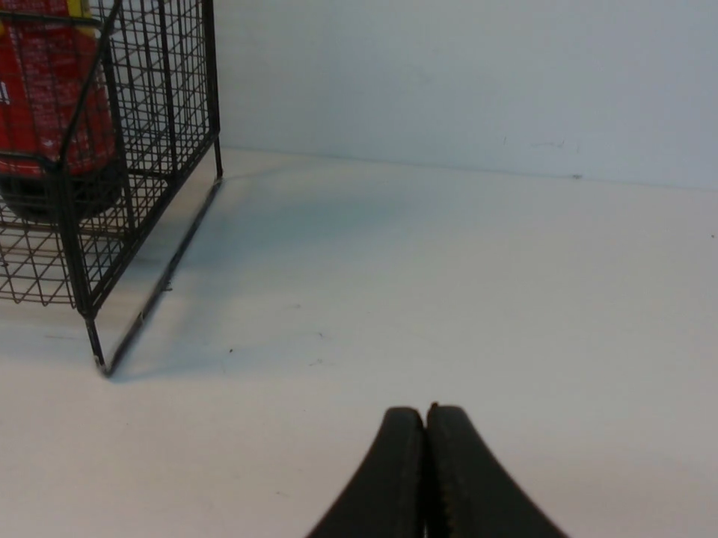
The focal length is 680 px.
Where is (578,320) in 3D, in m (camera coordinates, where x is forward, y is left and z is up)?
(0.411, -0.135, -0.032)

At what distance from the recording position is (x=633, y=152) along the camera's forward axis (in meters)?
0.575

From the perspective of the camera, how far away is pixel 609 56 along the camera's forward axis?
532 millimetres

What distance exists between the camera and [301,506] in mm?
284

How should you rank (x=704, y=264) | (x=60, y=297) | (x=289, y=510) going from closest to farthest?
(x=289, y=510), (x=60, y=297), (x=704, y=264)

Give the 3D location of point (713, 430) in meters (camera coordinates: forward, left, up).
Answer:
(0.340, -0.181, -0.083)

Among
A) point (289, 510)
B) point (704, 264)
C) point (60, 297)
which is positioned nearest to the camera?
point (289, 510)

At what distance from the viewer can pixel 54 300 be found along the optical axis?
0.390m

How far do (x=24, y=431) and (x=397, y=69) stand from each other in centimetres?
38.0

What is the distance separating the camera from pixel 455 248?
0.477m

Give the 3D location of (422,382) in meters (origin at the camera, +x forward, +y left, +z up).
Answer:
(0.355, -0.033, -0.060)

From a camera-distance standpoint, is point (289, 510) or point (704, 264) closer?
point (289, 510)

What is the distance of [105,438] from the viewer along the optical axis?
309mm

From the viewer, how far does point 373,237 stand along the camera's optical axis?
1.578 ft

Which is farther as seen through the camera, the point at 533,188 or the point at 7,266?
the point at 533,188

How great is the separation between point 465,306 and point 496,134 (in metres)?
0.216

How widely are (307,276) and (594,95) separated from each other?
0.294 meters

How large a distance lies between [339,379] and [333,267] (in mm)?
108

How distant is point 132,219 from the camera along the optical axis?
39.0 cm

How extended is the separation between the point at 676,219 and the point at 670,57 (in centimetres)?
12.8

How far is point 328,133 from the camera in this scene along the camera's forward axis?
583 mm

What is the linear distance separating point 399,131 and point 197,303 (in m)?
0.260
